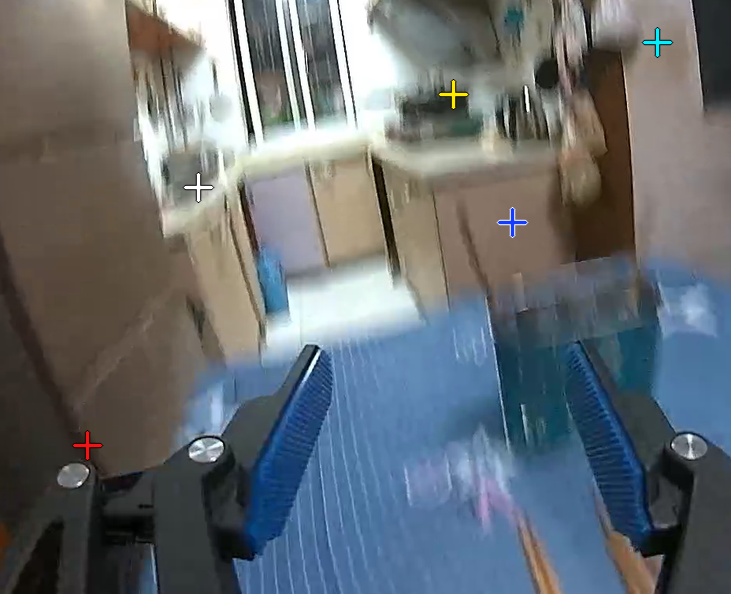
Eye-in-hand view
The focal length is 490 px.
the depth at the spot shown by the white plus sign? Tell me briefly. I'd estimate 2.55 m.
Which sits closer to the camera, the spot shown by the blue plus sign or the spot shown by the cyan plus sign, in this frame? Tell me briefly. The spot shown by the cyan plus sign is closer.
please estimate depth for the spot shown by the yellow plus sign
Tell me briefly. Estimated at 2.01 m.
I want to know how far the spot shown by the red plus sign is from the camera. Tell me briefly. The camera is 0.63 m from the spot shown by the red plus sign.
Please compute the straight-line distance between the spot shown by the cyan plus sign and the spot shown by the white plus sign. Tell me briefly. ~2.32 m
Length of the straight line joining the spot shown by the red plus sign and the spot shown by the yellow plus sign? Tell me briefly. Close to 1.96 m.
